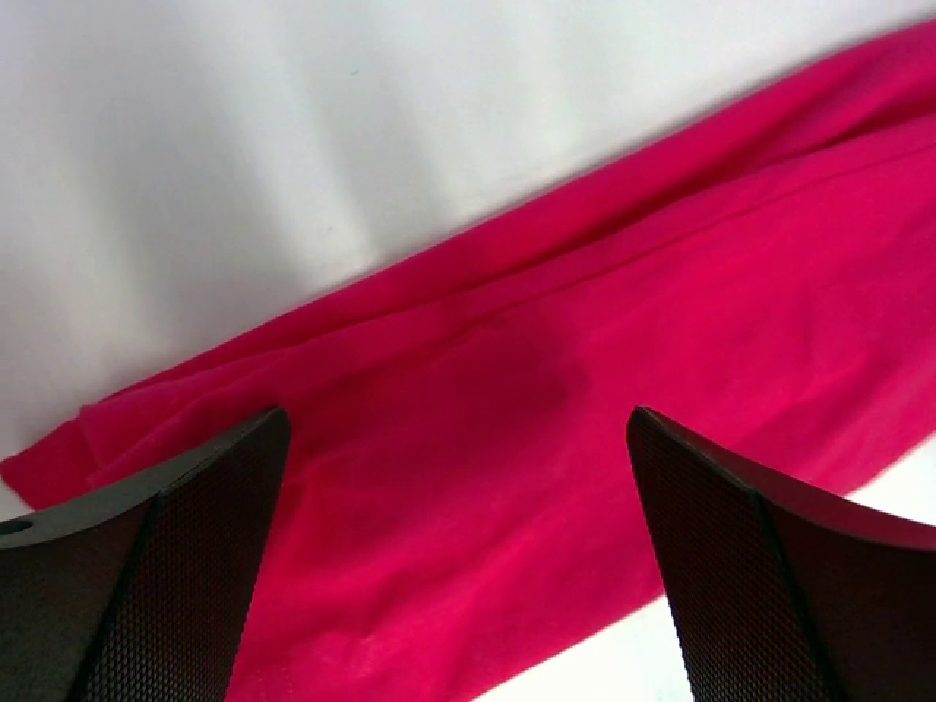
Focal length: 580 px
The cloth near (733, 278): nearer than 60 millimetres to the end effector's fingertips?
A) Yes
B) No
B
